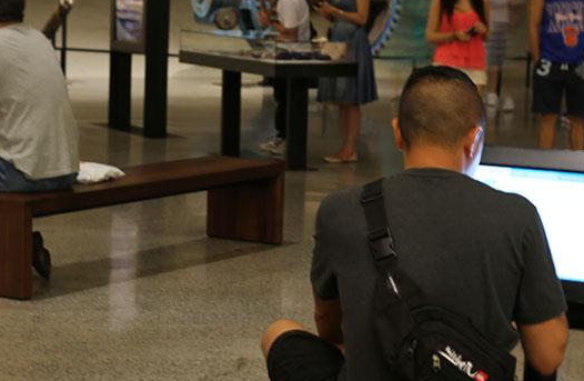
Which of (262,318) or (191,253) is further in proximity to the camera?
(191,253)

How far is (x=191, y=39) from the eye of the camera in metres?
13.1

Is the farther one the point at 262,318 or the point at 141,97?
the point at 141,97

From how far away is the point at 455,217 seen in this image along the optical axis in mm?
3016

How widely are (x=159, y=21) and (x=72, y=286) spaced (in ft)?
18.6

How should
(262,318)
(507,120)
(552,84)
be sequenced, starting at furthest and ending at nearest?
(507,120), (552,84), (262,318)

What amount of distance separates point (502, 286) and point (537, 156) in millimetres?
626

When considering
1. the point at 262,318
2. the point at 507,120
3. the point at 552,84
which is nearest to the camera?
the point at 262,318

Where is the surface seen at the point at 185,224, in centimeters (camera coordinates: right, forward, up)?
(-57, 850, -19)

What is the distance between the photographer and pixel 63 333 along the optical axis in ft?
19.8

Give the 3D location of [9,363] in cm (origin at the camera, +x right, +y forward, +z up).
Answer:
(-100, 559, -61)

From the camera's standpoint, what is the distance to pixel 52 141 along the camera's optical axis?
266 inches

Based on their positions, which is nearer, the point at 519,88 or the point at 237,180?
the point at 237,180

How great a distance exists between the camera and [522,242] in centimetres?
301

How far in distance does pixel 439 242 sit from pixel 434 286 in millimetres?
84

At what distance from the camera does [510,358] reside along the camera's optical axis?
300 cm

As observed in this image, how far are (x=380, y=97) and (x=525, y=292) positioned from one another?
1426 cm

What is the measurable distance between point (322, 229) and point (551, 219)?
0.64 meters

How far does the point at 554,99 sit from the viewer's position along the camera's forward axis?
944 cm

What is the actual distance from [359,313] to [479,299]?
0.24 m

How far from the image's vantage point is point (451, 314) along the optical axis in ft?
9.63

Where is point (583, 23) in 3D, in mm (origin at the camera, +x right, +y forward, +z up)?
(1714, 9237, 979)

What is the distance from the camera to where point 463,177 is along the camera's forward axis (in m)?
3.06
